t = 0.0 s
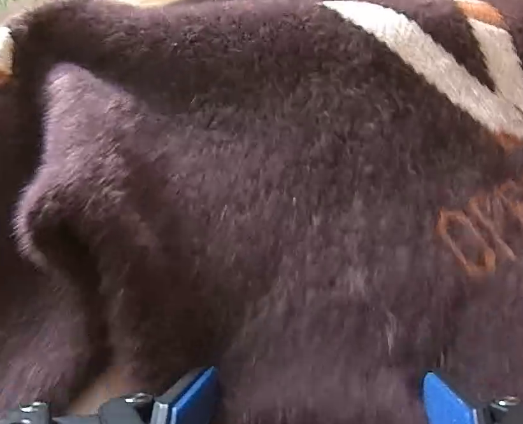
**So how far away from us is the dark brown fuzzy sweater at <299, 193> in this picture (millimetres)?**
Roughly 189 mm from the viewpoint.

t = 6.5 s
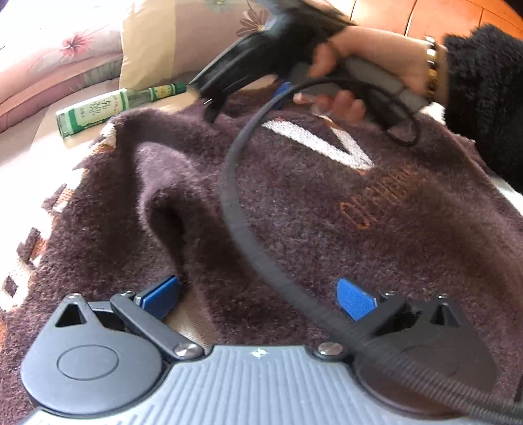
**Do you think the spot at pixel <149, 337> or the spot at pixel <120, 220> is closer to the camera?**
the spot at pixel <149, 337>

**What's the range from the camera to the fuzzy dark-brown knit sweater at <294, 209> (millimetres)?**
Maybe 192 mm.

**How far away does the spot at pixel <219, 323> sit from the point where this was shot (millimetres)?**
That's 131 mm.

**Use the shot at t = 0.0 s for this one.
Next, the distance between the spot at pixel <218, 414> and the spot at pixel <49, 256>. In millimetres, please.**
78 mm or so.

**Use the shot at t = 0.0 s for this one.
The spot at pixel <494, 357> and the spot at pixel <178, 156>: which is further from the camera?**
It would be the spot at pixel <178, 156>.

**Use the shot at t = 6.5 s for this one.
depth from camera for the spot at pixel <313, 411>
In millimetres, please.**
That's 40 mm.

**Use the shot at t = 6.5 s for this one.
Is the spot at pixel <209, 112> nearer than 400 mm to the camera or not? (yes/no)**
Yes

